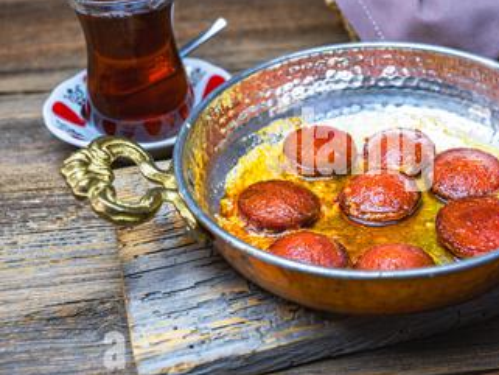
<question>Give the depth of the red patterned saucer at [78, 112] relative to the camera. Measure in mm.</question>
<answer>763</answer>
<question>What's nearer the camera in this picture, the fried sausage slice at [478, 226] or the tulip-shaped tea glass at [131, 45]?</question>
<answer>fried sausage slice</answer>
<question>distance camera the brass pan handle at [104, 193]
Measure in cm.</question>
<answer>58.1</answer>
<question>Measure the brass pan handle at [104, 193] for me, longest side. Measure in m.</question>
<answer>0.067</answer>
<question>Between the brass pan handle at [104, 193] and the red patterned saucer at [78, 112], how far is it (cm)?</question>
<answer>19.3</answer>
